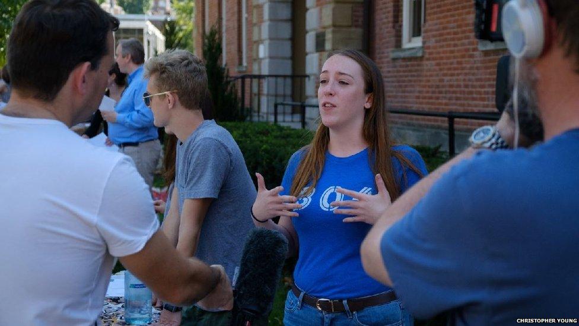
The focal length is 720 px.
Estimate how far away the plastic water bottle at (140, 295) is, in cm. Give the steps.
Edges: (130, 272), (129, 325)
Actual size ≈ 23.0 cm
Size in the image = √((130 - 129)² + (325 - 272)²) = 53 px
Distance from the camera = focal length · actual size / size in the image = 720 · 23.0 / 53 = 312.5 cm
